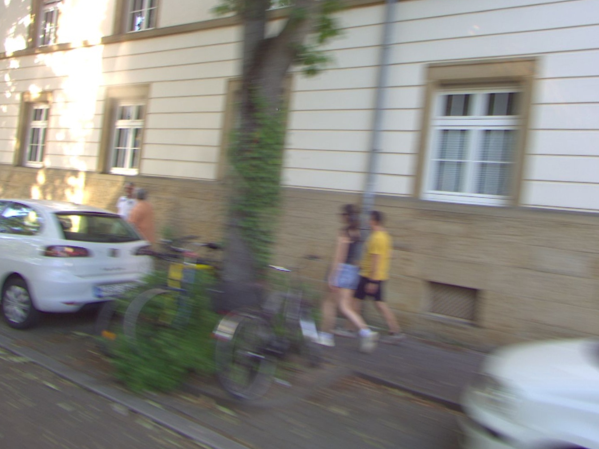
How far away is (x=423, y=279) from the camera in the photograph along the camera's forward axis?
6.34m

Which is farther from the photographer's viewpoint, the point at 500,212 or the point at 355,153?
the point at 355,153

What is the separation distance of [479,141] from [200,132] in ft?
17.7

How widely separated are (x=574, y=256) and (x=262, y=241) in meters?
3.91

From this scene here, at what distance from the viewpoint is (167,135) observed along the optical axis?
9.50 meters

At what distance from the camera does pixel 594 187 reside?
17.5ft

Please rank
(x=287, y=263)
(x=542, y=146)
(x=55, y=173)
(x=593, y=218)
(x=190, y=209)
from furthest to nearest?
(x=55, y=173) → (x=190, y=209) → (x=287, y=263) → (x=542, y=146) → (x=593, y=218)

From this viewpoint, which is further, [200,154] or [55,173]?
[55,173]

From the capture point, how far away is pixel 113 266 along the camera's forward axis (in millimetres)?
5655

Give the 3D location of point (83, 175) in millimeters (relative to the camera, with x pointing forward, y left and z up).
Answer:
(10891, 5164, 1142)

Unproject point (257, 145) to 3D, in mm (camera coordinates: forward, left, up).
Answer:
(4415, 415, 753)

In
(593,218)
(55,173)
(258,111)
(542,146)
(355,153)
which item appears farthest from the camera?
(55,173)

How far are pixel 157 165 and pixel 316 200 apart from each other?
161 inches

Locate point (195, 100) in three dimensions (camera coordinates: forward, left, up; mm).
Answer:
(9144, 2116, 2434)

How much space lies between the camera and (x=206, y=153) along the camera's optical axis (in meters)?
8.88

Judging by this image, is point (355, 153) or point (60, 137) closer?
point (355, 153)

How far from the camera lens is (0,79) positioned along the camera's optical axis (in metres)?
13.4

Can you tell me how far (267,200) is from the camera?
4498 mm

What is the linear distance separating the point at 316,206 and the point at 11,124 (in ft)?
34.1

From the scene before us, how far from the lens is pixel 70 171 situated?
36.8 ft

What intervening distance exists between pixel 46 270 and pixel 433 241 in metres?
4.93

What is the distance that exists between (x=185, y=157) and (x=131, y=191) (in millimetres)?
1352

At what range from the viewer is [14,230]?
5511 millimetres
